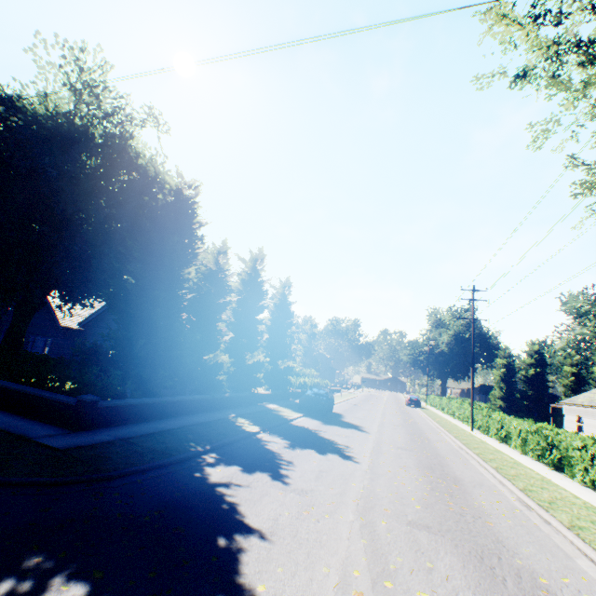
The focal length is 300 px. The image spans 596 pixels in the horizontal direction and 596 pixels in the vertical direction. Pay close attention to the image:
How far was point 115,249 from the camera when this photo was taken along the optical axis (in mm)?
15969

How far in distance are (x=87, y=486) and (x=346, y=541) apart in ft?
15.6

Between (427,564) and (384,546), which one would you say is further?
(384,546)

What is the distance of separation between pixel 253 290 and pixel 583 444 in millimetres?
18292

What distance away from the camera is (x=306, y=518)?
5598mm

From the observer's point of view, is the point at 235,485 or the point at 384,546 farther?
the point at 235,485

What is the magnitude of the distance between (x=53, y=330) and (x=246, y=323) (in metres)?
14.8

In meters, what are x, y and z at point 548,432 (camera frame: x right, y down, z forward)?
(11.55, 6.19, 13.71)

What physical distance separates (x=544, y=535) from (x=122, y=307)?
14.0 meters

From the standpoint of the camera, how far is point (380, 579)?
13.6 feet

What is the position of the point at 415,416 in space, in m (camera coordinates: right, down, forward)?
(11.62, 11.72, 29.41)

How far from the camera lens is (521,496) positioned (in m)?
8.73

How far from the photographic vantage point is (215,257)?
16828mm

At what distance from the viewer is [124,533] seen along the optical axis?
14.1ft

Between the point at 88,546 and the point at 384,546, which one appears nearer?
the point at 88,546

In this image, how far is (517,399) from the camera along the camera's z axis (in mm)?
48750

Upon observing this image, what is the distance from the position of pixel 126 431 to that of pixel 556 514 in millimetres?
11974

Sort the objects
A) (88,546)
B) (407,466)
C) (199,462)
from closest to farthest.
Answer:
(88,546) → (199,462) → (407,466)

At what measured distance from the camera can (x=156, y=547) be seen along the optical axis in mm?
4113

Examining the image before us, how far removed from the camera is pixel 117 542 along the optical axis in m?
4.09

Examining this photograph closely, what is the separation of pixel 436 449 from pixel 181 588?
14051mm

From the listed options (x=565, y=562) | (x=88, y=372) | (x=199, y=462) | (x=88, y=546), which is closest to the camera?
(x=88, y=546)

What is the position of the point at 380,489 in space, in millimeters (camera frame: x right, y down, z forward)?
(2137, 4962, 7727)
